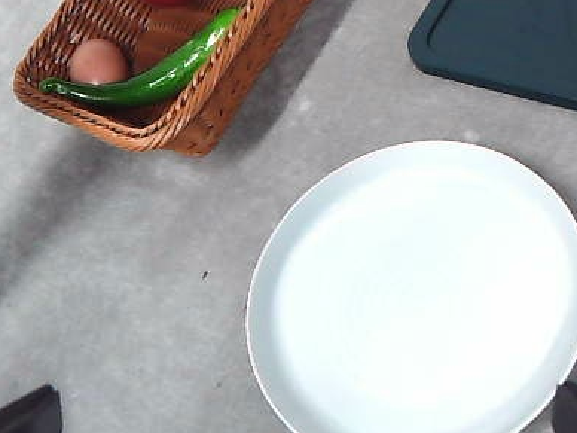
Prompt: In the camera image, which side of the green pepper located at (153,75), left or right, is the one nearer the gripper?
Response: Right

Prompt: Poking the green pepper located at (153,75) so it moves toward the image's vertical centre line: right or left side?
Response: Left

